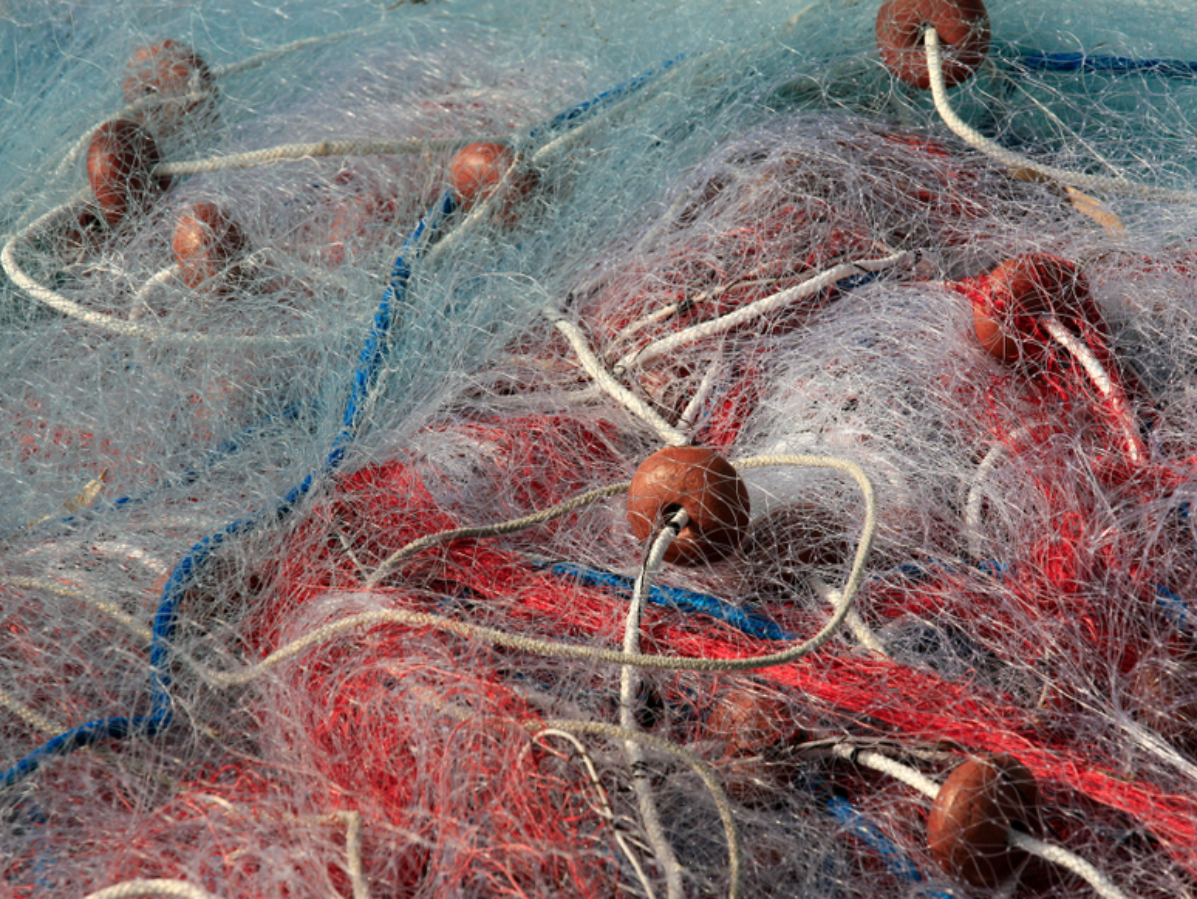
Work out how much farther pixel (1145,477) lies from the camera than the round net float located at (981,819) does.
7.8 in.

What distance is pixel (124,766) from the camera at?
32.7 in.

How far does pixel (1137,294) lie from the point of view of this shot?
41.4 in.

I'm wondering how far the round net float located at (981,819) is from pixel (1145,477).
11.8 in.

